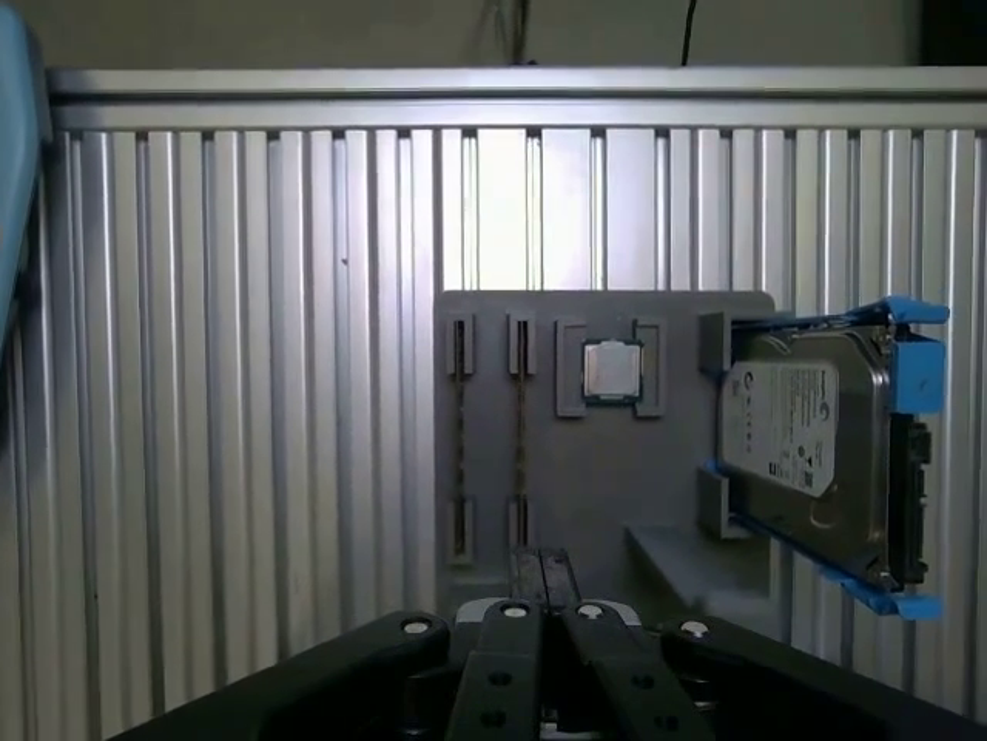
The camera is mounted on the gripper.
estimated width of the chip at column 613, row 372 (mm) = 32
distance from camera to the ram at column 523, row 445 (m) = 0.37
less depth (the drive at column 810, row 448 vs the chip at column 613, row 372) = drive
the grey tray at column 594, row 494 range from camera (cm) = 37
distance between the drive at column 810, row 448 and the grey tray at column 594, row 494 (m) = 0.14
